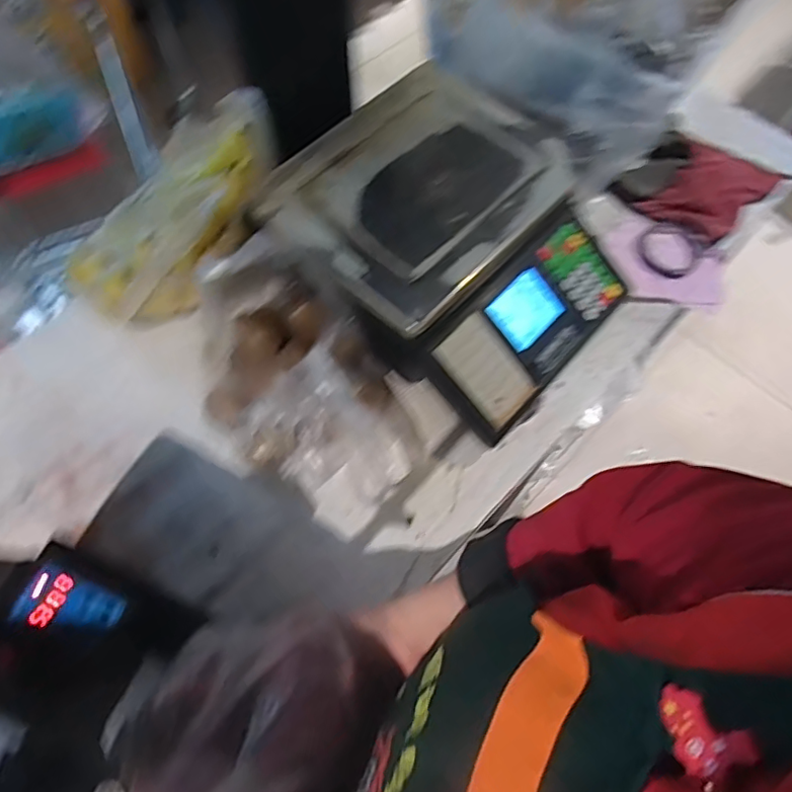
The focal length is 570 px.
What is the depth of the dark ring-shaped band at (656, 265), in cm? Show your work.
Opposite edges: (641, 234), (695, 268)
True size ≈ 9.7 cm
Size in the image = √((695 - 641)² + (268 - 234)²) = 64 px
Distance from the camera = focal length × true size / size in the image = 570 × 9.7 / 64 = 86.4 cm
